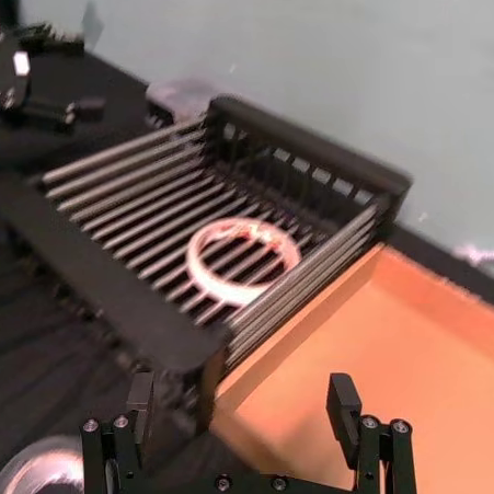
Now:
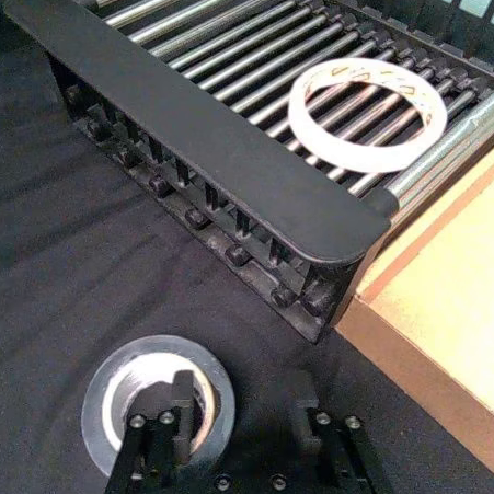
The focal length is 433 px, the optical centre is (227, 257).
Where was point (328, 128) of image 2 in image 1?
[217, 270]
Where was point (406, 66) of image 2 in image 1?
[278, 224]
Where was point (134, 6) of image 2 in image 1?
[74, 180]
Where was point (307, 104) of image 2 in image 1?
[201, 253]
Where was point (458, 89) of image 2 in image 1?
[315, 242]
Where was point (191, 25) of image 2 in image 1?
[118, 190]
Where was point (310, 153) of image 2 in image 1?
[198, 291]
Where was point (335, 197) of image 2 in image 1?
[189, 329]
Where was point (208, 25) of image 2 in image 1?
[132, 190]
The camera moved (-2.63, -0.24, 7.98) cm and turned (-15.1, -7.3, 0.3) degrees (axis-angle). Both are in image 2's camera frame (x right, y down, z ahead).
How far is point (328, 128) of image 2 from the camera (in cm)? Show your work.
Match in image 1: (217, 270)
Lens distortion: small
Without the rotation = (217, 270) rotated by (15.1, 7.3, -0.3) degrees = (273, 154)
Shift in x = 273 - 328 = -55 px
Pixels from centre = 273 - 227 = 46 px
Depth = (focal length * move right - pixels from centre * move ahead) / shift = (433 * (-2.63) - 46 * 7.98) / (-55) = (-1138.79 - 367.08) / (-55) = -1505.87 / (-55) = 27.4 cm
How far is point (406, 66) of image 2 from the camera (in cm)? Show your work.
Match in image 1: (278, 224)
Lens distortion: small
Without the rotation = (278, 224) rotated by (15.1, 7.3, -0.3) degrees = (340, 101)
Shift in x = 340 - 406 = -66 px
Pixels from centre = 340 - 227 = 113 px
Depth = (focal length * move right - pixels from centre * move ahead) / shift = (433 * (-2.63) - 113 * 7.98) / (-66) = (-1138.79 - 901.74) / (-66) = -2040.53 / (-66) = 30.9 cm
